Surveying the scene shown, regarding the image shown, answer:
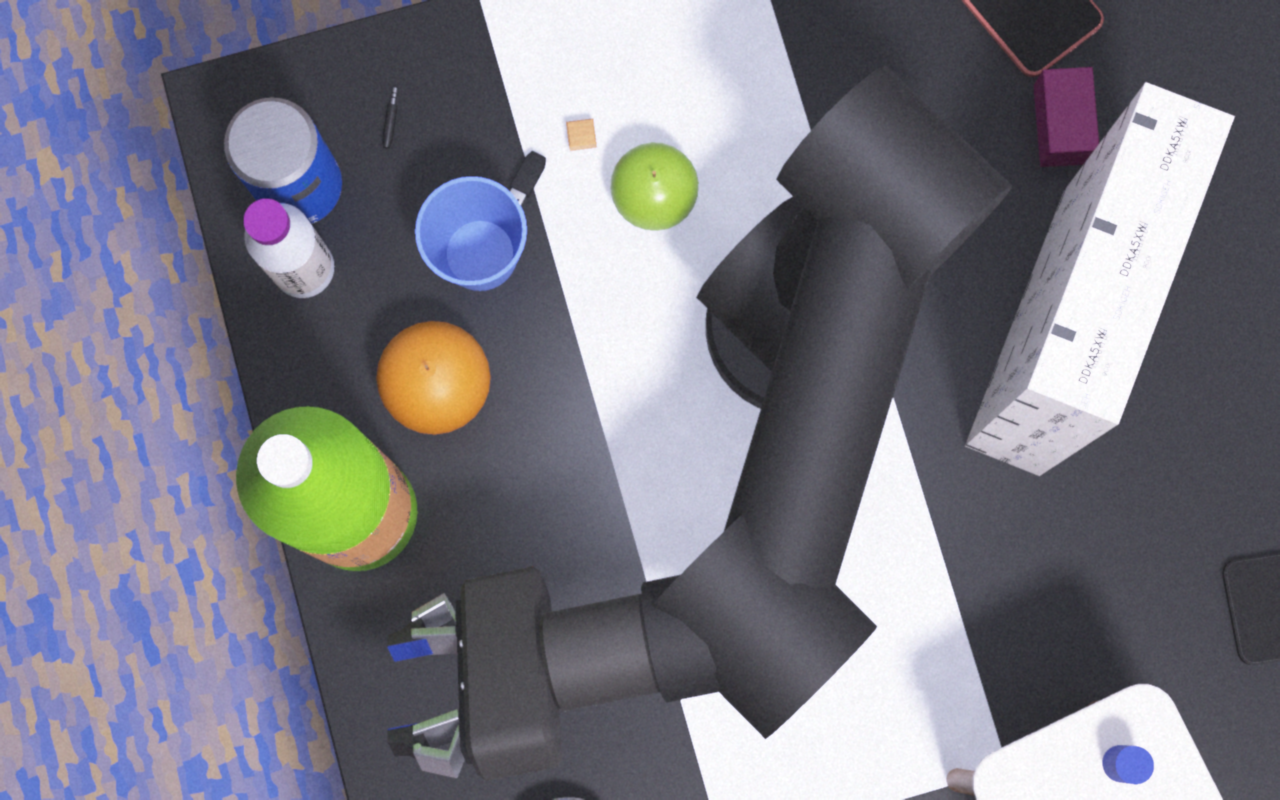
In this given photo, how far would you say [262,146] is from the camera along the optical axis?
1.468 meters

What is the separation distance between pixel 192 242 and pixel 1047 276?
1.105 meters

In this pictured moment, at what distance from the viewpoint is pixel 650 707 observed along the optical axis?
1.526 m

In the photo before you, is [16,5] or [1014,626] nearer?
[1014,626]

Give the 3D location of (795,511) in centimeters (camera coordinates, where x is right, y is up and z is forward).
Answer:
(9.7, -7.0, 130.3)

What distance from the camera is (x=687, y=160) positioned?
1.541 metres

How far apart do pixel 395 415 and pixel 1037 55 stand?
22.01 inches

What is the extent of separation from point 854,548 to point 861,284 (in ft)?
0.991

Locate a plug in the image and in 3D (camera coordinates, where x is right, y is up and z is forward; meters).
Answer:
(528, 176), at (-0.084, 0.169, 1.577)

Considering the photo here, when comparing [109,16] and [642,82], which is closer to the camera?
[642,82]

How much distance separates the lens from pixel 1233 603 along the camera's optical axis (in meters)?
1.524

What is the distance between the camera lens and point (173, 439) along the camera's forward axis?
2.204 metres

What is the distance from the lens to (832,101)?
1.594 meters

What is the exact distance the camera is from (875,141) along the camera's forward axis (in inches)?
50.82

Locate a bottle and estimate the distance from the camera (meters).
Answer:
(325,489), 1.280 meters

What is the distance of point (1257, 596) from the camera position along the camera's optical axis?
1525 millimetres

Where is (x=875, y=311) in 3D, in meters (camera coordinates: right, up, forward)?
(0.147, 0.055, 1.301)

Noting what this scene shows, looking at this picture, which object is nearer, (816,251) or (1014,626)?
(816,251)

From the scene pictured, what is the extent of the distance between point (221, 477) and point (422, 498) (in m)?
0.704
